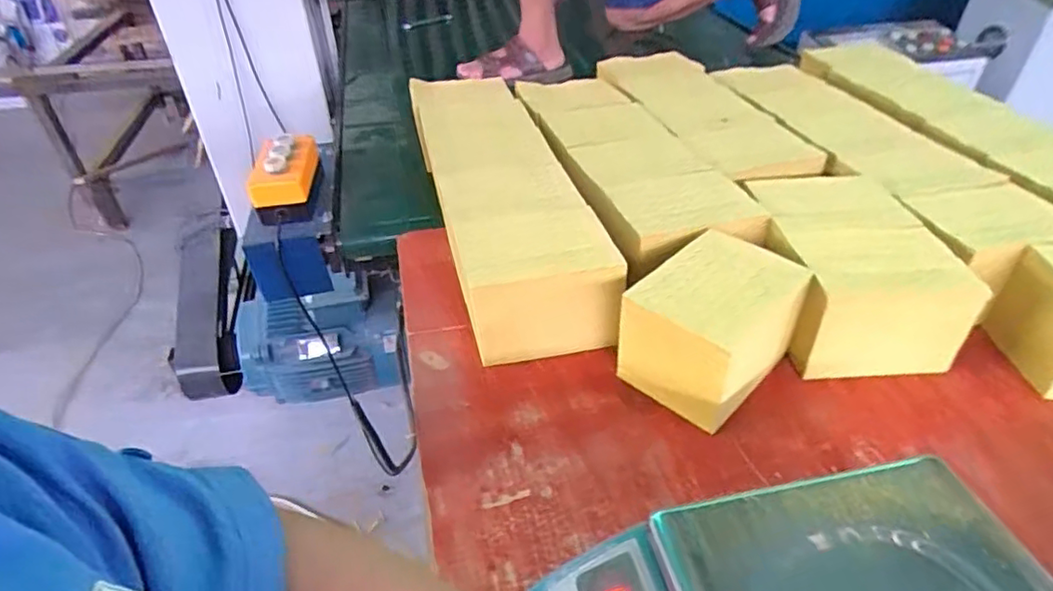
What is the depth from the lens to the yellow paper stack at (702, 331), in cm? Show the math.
Edges: (753, 244), (656, 401)
True size parallel to the image plane ~ 19.3 cm
Size in pixels = sqrt((753 - 656)**2 + (401 - 244)**2) = 185 px
Focal length ~ 590 px
Depth = focal length * true size / size in pixels = 590 * 19.3 / 185 = 61.6 cm
